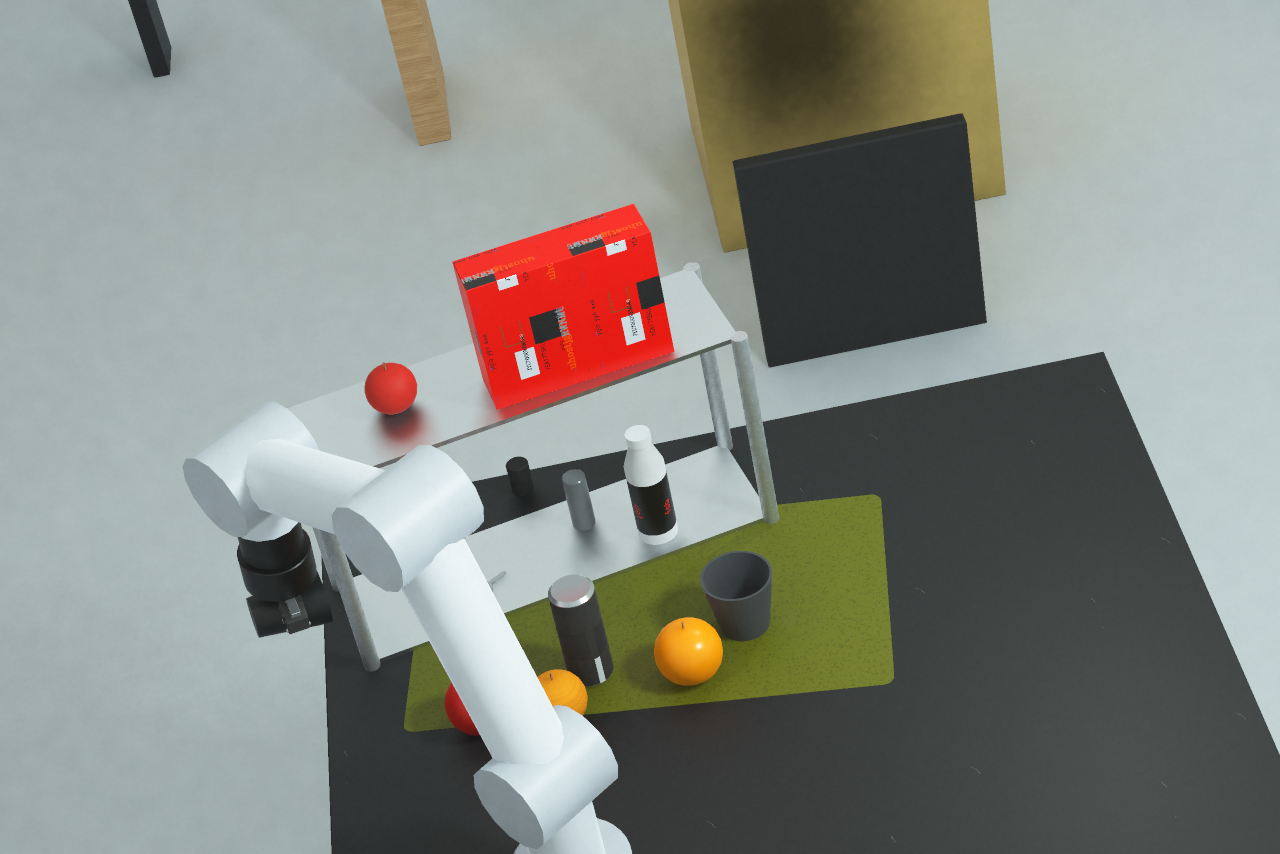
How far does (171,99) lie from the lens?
6.013 meters

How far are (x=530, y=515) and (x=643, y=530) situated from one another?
0.545 feet

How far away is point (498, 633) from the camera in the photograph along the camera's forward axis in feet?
8.322

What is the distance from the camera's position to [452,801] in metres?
2.851

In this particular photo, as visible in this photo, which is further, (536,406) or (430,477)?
(536,406)

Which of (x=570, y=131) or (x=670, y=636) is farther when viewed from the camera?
(x=570, y=131)

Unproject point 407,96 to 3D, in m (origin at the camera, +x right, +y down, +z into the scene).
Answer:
(-0.503, -0.715, 5.591)

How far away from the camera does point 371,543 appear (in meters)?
2.467

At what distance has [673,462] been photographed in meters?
3.226

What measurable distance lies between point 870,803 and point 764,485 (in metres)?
0.476

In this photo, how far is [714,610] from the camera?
2948 millimetres

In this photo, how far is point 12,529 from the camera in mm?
4871

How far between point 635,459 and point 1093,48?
9.212 ft

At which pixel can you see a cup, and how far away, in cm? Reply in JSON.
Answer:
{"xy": [739, 593], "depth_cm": 300.0}

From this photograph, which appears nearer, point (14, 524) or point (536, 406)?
point (536, 406)

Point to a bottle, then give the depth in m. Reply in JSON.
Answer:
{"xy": [649, 488], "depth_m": 3.056}

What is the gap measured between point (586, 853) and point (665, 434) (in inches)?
84.78

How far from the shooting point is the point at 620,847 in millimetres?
2712

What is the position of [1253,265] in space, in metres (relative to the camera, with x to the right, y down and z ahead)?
(1.155, -0.304, 4.865)
